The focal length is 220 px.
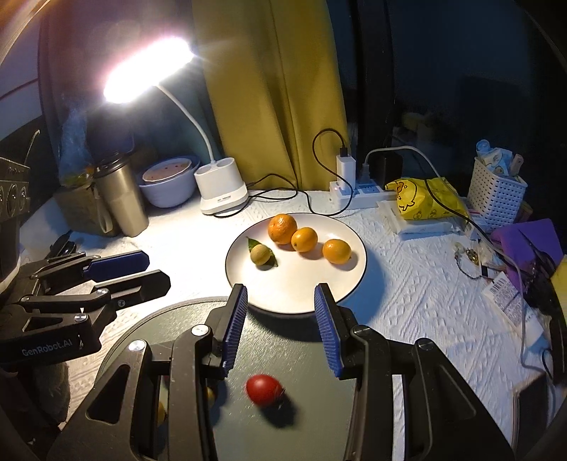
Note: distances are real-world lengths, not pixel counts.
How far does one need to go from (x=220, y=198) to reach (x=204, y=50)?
11.93 inches

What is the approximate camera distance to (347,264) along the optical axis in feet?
0.874

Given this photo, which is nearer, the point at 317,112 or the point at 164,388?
the point at 164,388

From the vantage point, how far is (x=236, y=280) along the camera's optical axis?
10.13 inches

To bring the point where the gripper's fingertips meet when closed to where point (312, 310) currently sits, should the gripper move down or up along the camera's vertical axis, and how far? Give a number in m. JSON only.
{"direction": "down", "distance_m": 0.039}

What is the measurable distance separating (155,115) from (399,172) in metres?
0.567

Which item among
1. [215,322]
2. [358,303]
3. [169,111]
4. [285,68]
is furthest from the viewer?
[169,111]

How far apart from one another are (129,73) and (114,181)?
7.50 inches

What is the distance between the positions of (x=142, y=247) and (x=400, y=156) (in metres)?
0.496

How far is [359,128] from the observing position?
0.405 meters

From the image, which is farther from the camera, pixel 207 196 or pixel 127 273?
pixel 207 196

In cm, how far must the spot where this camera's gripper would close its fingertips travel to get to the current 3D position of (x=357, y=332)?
6.2

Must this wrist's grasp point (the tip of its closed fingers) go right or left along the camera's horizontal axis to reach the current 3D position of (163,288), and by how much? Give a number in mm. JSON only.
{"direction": "left", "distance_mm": 78}

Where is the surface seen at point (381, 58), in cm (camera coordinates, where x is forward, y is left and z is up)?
(29.3, -19.5, 33.9)

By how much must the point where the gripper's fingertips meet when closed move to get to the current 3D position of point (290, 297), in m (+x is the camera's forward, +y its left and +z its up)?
(0.115, -0.010, -0.039)

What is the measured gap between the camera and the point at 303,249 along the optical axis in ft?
0.944

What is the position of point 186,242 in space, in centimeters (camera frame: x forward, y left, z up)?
(35.3, 16.3, -1.8)

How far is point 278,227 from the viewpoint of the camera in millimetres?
300

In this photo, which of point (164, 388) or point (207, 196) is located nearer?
point (164, 388)

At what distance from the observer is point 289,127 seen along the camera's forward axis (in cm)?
38.2

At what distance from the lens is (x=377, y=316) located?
0.214 meters

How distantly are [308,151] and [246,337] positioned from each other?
1.122 feet

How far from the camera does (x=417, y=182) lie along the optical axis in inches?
12.03

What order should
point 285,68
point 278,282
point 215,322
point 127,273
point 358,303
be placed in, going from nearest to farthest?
point 215,322, point 127,273, point 358,303, point 278,282, point 285,68

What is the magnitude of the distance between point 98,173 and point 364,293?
465 millimetres

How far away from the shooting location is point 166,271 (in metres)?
0.301

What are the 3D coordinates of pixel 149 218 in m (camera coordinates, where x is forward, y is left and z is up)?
(0.429, 0.299, 0.031)
